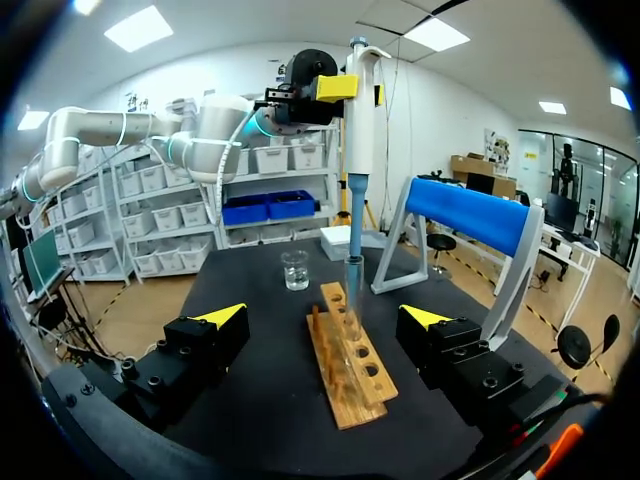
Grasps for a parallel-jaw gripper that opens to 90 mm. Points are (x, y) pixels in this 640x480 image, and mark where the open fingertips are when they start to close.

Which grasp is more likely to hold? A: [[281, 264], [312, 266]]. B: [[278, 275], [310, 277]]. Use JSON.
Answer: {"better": "A", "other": "slips"}

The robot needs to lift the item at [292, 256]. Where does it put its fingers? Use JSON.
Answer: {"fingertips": [[279, 268], [313, 264]]}

